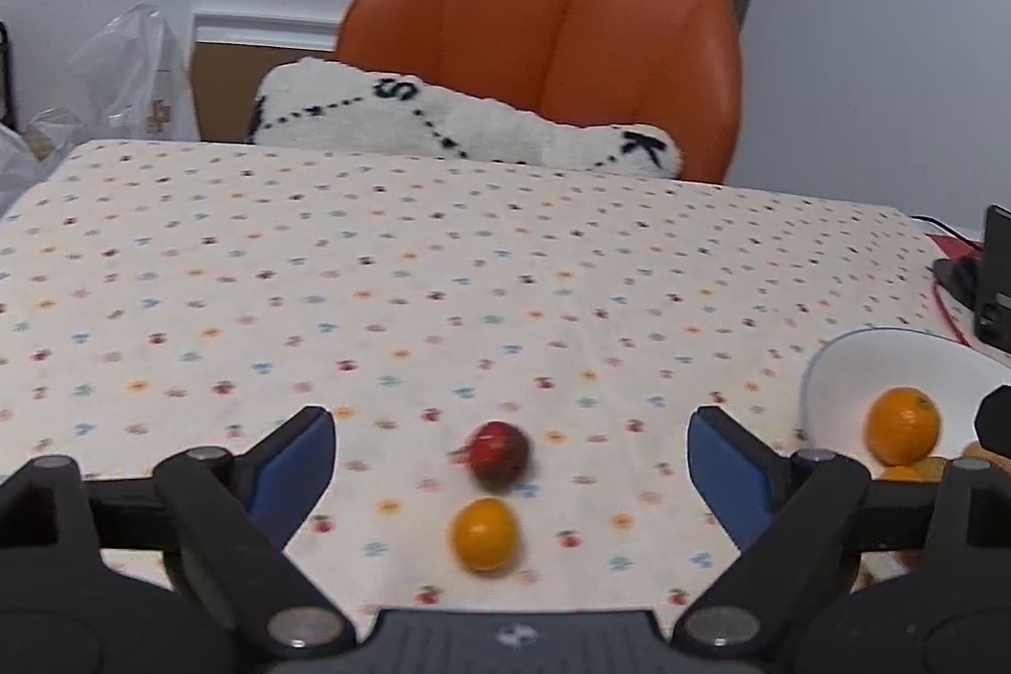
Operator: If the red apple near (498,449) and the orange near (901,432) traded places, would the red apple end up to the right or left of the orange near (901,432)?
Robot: Right
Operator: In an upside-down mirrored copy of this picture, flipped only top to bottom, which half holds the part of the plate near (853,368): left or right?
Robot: Right
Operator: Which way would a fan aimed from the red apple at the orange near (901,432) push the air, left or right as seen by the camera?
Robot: Right
